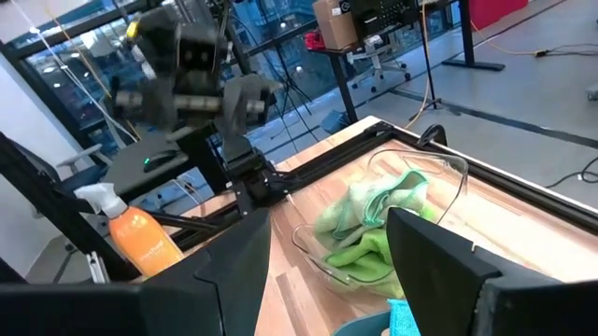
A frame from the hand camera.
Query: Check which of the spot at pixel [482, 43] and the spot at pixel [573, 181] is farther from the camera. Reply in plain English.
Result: That's the spot at pixel [482, 43].
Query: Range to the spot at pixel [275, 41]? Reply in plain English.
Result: It's 3.51 m away.
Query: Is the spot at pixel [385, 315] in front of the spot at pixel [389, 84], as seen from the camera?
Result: yes
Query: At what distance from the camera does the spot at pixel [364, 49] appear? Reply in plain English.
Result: Its depth is about 2.57 m.
